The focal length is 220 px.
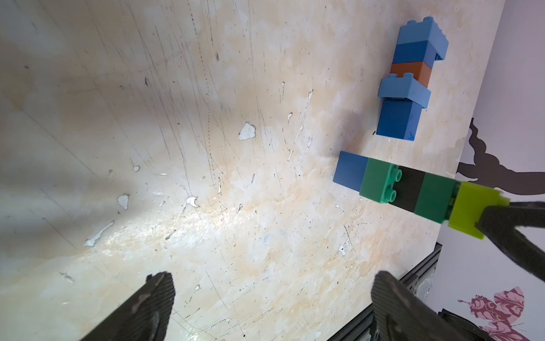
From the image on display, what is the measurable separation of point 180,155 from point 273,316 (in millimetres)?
180

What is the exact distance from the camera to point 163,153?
0.118m

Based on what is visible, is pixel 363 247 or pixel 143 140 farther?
pixel 363 247

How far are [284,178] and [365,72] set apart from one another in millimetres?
135

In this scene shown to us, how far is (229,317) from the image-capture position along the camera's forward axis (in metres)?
0.181

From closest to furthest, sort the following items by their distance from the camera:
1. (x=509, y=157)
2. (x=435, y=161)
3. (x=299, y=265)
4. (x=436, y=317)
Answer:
(x=436, y=317), (x=299, y=265), (x=435, y=161), (x=509, y=157)

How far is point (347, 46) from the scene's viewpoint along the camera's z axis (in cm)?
19.3

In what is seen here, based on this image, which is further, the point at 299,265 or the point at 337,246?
the point at 337,246

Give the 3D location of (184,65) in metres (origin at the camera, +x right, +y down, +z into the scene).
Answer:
(-0.047, -0.052, 0.114)

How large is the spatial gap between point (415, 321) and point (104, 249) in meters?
0.137

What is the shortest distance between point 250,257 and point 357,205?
0.158 m

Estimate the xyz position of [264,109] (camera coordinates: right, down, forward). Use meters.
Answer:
(-0.006, -0.041, 0.152)

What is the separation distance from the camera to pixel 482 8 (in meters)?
0.418

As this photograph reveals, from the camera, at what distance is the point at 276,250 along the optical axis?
0.199 m

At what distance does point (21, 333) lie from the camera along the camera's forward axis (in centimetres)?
10.0

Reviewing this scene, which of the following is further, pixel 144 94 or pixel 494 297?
pixel 494 297

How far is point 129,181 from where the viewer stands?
0.111 m

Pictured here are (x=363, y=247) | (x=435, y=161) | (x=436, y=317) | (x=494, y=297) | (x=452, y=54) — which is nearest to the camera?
(x=436, y=317)

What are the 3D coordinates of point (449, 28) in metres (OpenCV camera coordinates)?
(0.275, -0.207, 0.334)

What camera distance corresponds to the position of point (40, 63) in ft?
0.268

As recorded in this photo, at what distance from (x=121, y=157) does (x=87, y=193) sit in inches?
0.82

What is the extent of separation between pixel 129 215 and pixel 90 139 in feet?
0.131

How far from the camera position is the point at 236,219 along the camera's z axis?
161 mm
